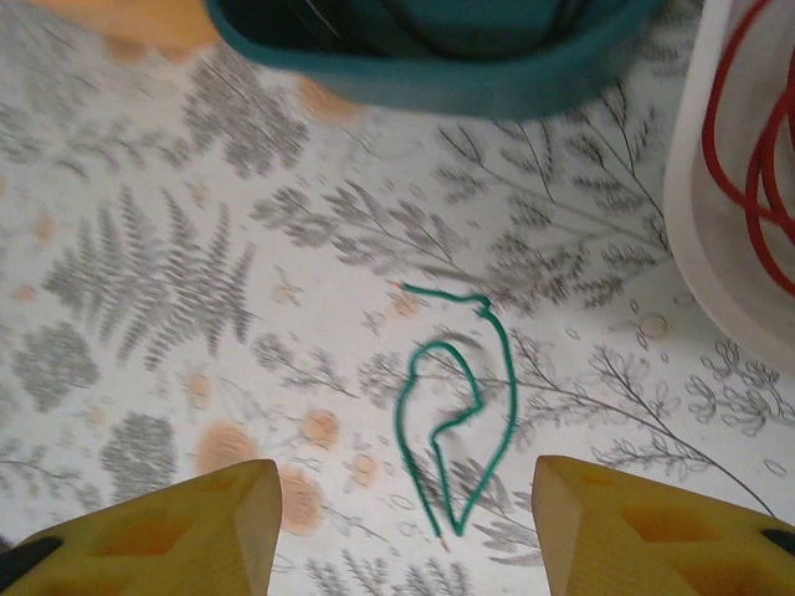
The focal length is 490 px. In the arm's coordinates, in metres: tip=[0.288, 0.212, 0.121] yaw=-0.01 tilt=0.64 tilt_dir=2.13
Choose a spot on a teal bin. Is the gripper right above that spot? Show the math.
Teal bin: at (544, 81)
Where the gripper would land: (504, 408)
Gap right in the image ≈ 0.026 m
Gap up in the image ≈ 0.095 m
Image right, in the arm's axes = (cos(yaw), sin(yaw)) = (cos(-0.01), sin(-0.01)) = (1.000, -0.010)
Image up, in the arm's axes = (-sin(yaw), cos(yaw)) = (0.010, 1.000)
Move = gap right × image right + gap up × image up = 0.026 × (1.000, -0.010) + 0.095 × (0.010, 1.000) = (0.027, 0.095) m
New position = tip + move = (0.288, 0.212) + (0.027, 0.095) = (0.315, 0.307) m
Length of the move = √(0.027² + 0.095²) = 0.099 m
Lined up (within 0.02 m)? 0.099 ≥ 0.02, so no
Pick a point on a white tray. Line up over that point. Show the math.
White tray: at (727, 253)
Where the gripper would land: (504, 408)
Gap right in the image ≈ 0.076 m
Gap up in the image ≈ 0.053 m
Image right, in the arm's axes = (cos(yaw), sin(yaw)) = (cos(-0.01), sin(-0.01)) = (1.000, -0.010)
Image up, in the arm's axes = (-sin(yaw), cos(yaw)) = (0.010, 1.000)
Move = gap right × image right + gap up × image up = 0.076 × (1.000, -0.010) + 0.053 × (0.010, 1.000) = (0.077, 0.052) m
New position = tip + move = (0.288, 0.212) + (0.077, 0.052) = (0.365, 0.264) m
Length of the move = √(0.077² + 0.052²) = 0.093 m
Already lined up (within 0.02 m)? 0.093 ≥ 0.02, so no
